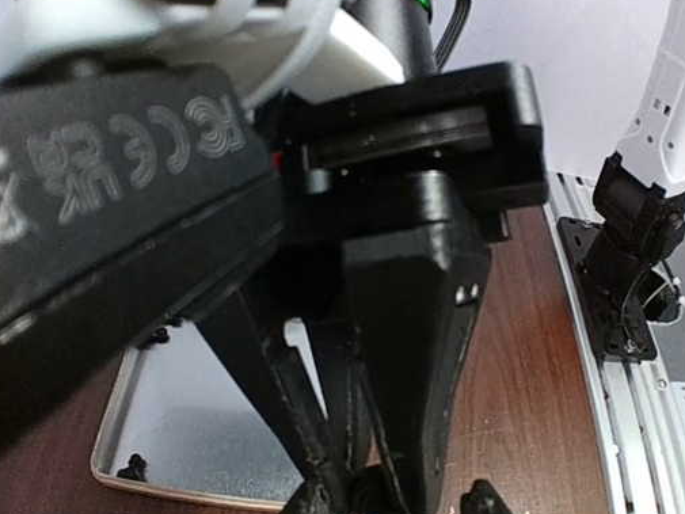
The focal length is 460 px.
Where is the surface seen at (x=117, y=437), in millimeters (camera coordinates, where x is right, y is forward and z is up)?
(-163, 282, -126)

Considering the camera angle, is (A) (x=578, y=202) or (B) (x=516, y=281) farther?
(A) (x=578, y=202)

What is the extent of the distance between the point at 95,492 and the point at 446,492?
0.780ft

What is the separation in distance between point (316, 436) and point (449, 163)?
70 mm

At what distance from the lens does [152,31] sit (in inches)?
1.41

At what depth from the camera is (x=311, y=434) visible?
10.4 centimetres

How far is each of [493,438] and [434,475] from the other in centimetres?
23.2

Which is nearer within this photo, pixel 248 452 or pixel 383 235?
pixel 383 235

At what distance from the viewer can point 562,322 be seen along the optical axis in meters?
0.386

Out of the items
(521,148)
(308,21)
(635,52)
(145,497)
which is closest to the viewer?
(308,21)

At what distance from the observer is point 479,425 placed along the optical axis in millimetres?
309

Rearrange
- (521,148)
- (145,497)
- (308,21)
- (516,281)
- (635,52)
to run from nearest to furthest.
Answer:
(308,21)
(521,148)
(145,497)
(516,281)
(635,52)

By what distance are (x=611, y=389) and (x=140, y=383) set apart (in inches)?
15.06

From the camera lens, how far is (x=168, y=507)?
25.1 centimetres

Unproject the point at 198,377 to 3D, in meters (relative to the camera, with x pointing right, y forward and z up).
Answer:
(-0.109, 0.326, -0.090)

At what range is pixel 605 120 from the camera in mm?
525

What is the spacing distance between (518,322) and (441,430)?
31.3 cm

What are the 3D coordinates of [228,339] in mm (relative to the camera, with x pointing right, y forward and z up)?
(-26, 99, -18)

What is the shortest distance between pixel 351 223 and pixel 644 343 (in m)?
0.397

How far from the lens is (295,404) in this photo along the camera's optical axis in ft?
0.334

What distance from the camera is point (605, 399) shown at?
32.9 centimetres

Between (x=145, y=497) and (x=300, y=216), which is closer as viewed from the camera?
(x=300, y=216)

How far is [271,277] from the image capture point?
106mm
